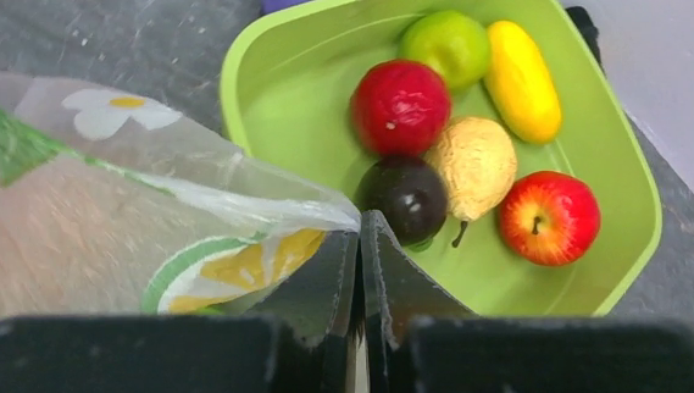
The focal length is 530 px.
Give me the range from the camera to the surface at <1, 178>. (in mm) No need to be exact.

About 247 mm

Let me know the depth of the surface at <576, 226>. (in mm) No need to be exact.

About 404 mm

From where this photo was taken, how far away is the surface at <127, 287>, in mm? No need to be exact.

About 242 mm

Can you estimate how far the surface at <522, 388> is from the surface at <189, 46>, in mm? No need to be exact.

About 371 mm

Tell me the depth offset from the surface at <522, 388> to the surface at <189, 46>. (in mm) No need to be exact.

About 331 mm

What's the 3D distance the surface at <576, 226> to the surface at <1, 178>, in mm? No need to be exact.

About 373 mm

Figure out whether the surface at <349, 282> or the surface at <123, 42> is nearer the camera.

The surface at <349, 282>

